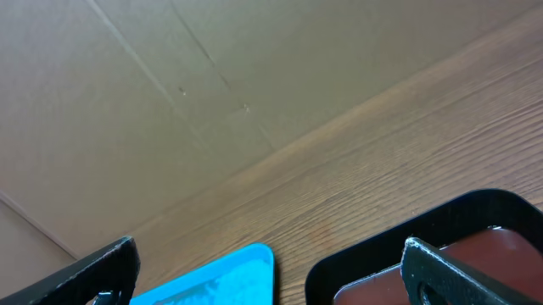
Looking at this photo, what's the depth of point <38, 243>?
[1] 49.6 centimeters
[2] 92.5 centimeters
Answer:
2
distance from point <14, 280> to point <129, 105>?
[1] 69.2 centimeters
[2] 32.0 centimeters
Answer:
1
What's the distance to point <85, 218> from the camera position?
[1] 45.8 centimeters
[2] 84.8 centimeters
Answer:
2
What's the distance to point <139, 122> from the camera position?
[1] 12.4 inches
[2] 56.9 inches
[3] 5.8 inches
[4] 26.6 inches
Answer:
4
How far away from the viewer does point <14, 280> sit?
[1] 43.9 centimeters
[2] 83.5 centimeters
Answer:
2
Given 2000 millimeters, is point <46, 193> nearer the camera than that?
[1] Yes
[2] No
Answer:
1
